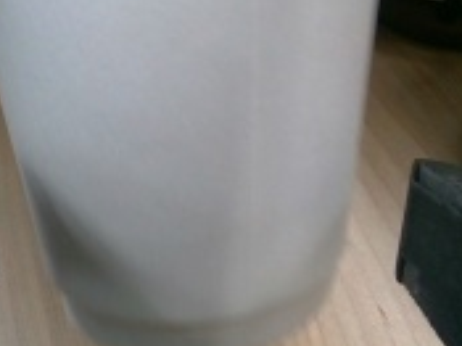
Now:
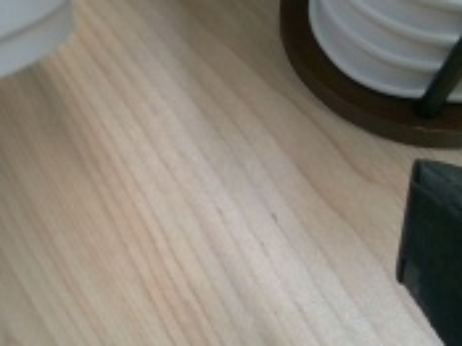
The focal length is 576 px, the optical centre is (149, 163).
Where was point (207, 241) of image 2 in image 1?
[363, 340]
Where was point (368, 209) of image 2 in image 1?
out of view
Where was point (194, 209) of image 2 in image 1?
[352, 303]
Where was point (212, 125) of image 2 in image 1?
[382, 215]
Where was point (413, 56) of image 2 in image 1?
out of view
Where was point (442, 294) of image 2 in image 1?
on the gripper
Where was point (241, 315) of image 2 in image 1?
out of view
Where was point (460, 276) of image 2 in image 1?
on the gripper
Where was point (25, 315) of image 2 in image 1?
out of view
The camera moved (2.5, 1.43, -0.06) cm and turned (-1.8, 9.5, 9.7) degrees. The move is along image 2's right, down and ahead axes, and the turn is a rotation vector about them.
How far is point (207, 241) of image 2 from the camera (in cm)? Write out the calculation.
Same point in image 1: (363, 340)
Lens distortion: small
Corrected for the turn = (363, 340) rotated by (1.8, -9.5, -9.7) degrees = (282, 284)
Disparity in x = 282 - 207 = 75 px
Pixels from centre = 282 - 149 = 133 px
Depth = (focal length · move right - pixels from centre · move ahead) / disparity = (576 · 2.5 - 133 · (-0.06)) / 75 = (1440 - (-7.98)) / 75 = 1447.98 / 75 = 19.3 cm
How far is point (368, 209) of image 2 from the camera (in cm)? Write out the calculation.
Same point in image 1: out of view, so can't triangulate
Depth by eye ≈ 18.6 cm
